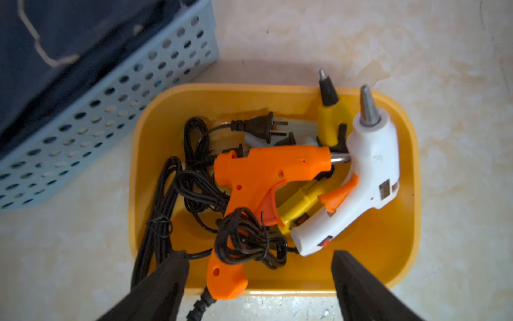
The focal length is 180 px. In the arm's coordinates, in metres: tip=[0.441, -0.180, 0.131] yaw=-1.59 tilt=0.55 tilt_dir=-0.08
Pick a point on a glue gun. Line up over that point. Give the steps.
Glue gun: at (257, 174)
Where the gripper would land: (256, 233)
Gap right in the picture ≈ 0.001 m
Gap up in the picture ≈ 0.042 m
Picture right, in the arm's axes = (cos(yaw), sin(yaw)) = (cos(-1.59), sin(-1.59)) = (-0.019, -1.000)
Picture up, in the arm's axes = (-sin(yaw), cos(yaw)) = (1.000, -0.019)
Move = gap right * picture right + gap up * picture up = 0.001 * (-0.019, -1.000) + 0.042 * (1.000, -0.019) = (0.042, -0.002) m
Target = tip + move = (0.441, -0.180) + (0.042, -0.002) = (0.483, -0.182) m
Distance to move = sqrt(0.042^2 + (-0.002)^2) = 0.042 m
Already lined up (within 0.02 m)? 0.042 >= 0.02, so no
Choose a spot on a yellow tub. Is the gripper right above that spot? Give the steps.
Yellow tub: at (382, 237)
Where the gripper would land: (256, 233)
Gap right in the picture ≈ 0.123 m
Gap up in the picture ≈ -0.017 m
Picture right, in the arm's axes = (cos(yaw), sin(yaw)) = (cos(-1.59), sin(-1.59)) = (-0.019, -1.000)
Picture up, in the arm's axes = (-sin(yaw), cos(yaw)) = (1.000, -0.019)
Move = gap right * picture right + gap up * picture up = 0.123 * (-0.019, -1.000) + (-0.017) * (1.000, -0.019) = (-0.019, -0.123) m
Target = tip + move = (0.441, -0.180) + (-0.019, -0.123) = (0.422, -0.303) m
Distance to move = sqrt((-0.019)^2 + (-0.123)^2) = 0.124 m
Lined up (within 0.02 m)? 0.124 >= 0.02, so no
